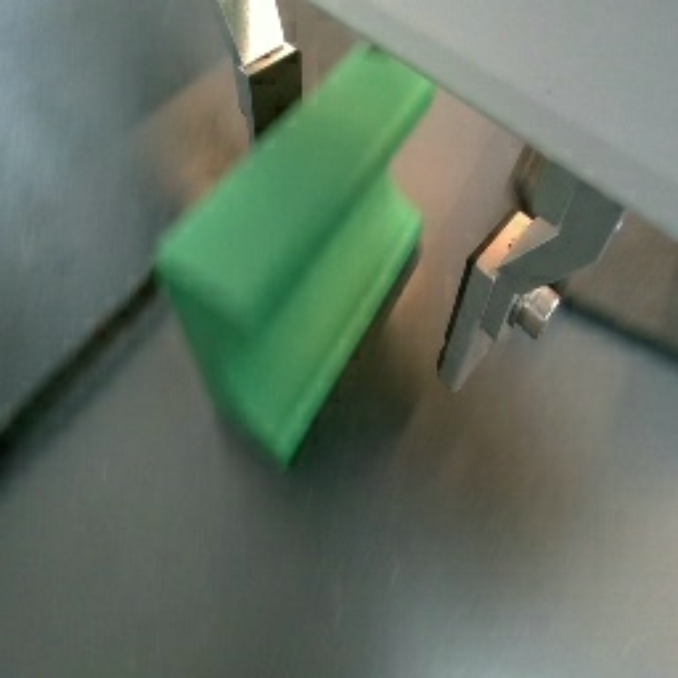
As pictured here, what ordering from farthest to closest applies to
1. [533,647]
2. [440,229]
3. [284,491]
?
1. [440,229]
2. [284,491]
3. [533,647]

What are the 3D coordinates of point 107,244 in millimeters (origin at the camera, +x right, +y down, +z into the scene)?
(-91, -30, 168)

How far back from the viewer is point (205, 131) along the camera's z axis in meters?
0.198

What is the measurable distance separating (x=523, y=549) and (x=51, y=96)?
0.211 m

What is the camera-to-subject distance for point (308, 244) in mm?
109

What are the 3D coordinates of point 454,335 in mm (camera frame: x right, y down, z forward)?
(46, -2, 154)

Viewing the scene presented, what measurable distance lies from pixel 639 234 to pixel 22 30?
0.259 m

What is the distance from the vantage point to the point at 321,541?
0.128 m

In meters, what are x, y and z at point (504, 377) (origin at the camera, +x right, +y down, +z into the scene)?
(0.064, 0.010, 0.153)

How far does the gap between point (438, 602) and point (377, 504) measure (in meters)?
0.027

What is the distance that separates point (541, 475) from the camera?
134 millimetres

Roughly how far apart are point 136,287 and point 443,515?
13.7 centimetres

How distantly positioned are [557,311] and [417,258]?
5.9 centimetres

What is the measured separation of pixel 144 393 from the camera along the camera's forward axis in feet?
0.520

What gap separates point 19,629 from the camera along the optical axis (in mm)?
120

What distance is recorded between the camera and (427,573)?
12.1 cm

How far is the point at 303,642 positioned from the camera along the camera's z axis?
0.115 m

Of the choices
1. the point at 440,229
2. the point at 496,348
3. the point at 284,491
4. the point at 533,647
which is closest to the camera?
the point at 533,647

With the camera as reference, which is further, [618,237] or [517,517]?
[618,237]

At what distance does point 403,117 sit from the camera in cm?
13.4

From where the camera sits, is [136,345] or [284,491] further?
[136,345]

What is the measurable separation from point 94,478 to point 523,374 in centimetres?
15.6

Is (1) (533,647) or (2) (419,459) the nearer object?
(1) (533,647)
